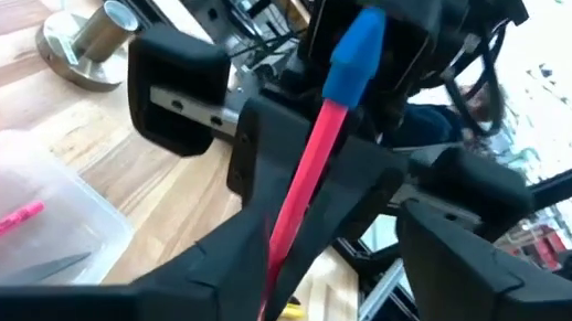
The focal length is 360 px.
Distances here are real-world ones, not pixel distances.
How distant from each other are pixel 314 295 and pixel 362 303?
14.5cm

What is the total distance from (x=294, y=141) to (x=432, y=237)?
7.8 cm

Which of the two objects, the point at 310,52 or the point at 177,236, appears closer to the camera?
the point at 310,52

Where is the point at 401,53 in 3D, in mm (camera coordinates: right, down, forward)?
(47, -43, 142)

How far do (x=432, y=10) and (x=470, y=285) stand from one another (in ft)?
0.349

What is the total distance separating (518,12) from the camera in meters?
0.174

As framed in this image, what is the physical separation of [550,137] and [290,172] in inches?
218.27

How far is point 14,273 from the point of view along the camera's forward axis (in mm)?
275

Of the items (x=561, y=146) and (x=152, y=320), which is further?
(x=561, y=146)

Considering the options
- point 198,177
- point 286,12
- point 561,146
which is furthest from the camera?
point 561,146

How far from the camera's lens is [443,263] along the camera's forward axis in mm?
75

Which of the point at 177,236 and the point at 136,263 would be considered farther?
the point at 177,236

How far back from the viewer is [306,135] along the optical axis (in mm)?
148

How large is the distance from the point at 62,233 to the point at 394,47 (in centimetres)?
31.1

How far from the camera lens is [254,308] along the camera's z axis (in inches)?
3.30

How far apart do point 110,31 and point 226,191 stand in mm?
245

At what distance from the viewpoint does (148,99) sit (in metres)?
0.177

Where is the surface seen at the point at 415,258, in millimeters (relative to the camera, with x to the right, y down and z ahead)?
(33, 25, 89)

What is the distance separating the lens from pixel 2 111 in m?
0.329

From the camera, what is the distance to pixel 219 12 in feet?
7.642

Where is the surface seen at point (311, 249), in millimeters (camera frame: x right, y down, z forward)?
(9, 32, 128)

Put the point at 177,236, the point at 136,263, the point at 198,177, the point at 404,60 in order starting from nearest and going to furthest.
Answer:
the point at 404,60, the point at 136,263, the point at 177,236, the point at 198,177

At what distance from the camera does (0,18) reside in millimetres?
372
